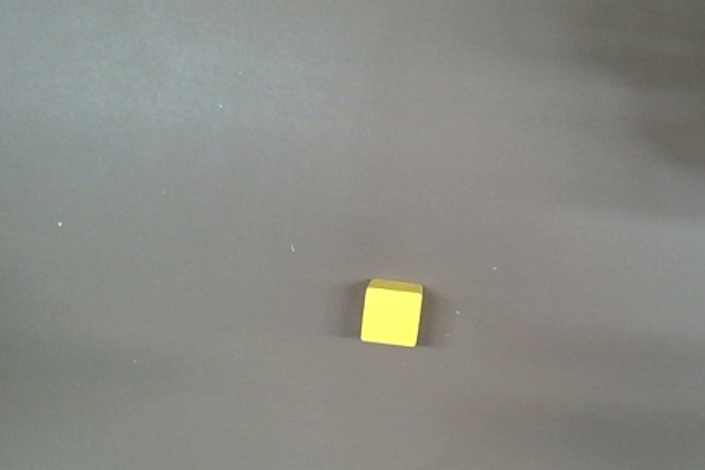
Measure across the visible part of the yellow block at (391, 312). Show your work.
True size ≈ 4.9 cm
Edges: (363, 309), (419, 316)
Size in the image = √((419 - 363)² + (316 - 309)²) = 56 px
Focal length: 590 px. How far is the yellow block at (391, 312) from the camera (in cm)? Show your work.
Depth = focal length × true size / size in the image = 590 × 4.9 / 56 = 51.6 cm
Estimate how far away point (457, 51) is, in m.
0.524
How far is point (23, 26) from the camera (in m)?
0.519
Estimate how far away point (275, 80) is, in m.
0.528
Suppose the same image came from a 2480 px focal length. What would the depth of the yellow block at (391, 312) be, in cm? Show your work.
Depth = focal length × true size / size in the image = 2480 × 4.9 / 56 = 217.0 cm
